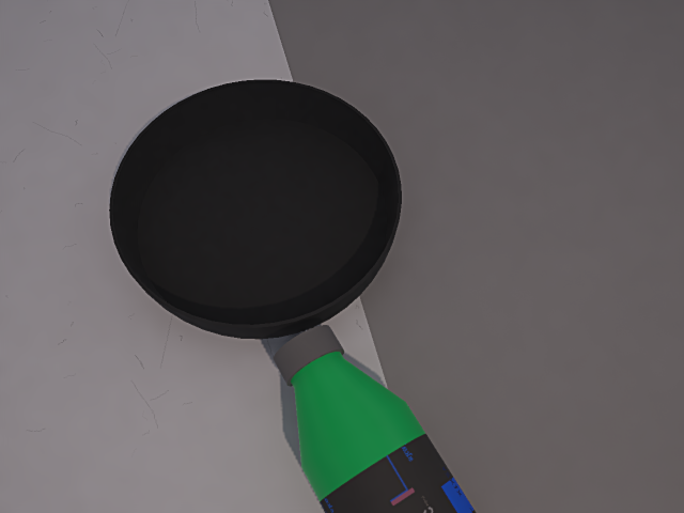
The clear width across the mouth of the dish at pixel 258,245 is 0.147 meters.
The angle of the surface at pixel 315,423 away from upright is 47°.
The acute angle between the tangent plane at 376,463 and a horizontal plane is 3°.
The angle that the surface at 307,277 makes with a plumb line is 90°.
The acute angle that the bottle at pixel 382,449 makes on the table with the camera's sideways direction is 59°.
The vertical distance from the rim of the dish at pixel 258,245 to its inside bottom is 0.028 meters.
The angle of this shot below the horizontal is 64°.
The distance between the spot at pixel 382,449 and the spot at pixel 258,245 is 0.137 meters.
